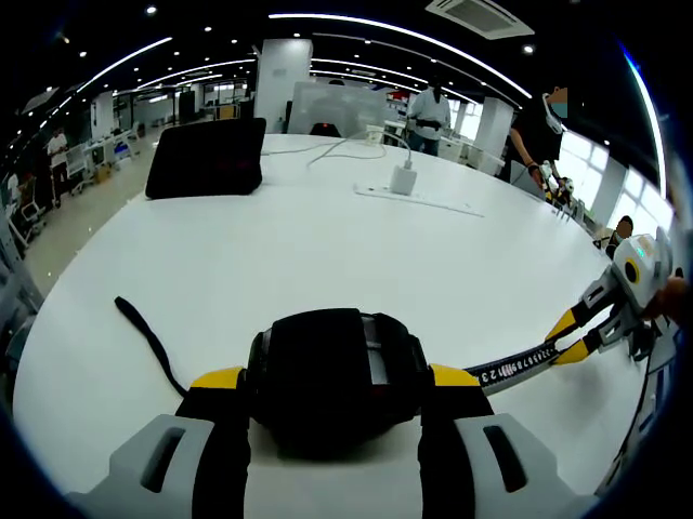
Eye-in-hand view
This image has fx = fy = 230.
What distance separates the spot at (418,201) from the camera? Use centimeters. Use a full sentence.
The spot at (418,201) has a depth from the camera of 42.8 centimetres.
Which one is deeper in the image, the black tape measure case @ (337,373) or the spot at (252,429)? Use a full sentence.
Seen from the camera, of the spot at (252,429) and the black tape measure case @ (337,373) the further one is the spot at (252,429).
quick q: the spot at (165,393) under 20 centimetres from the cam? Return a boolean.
true
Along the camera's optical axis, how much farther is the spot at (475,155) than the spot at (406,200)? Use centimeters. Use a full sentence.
Relative to the camera, the spot at (475,155) is deeper than the spot at (406,200) by 403.5 centimetres.
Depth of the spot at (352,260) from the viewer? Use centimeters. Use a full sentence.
From the viewpoint of this photo, the spot at (352,260) is 26.0 centimetres away.
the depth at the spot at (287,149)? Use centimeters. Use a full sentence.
The camera is separated from the spot at (287,149) by 63.1 centimetres.
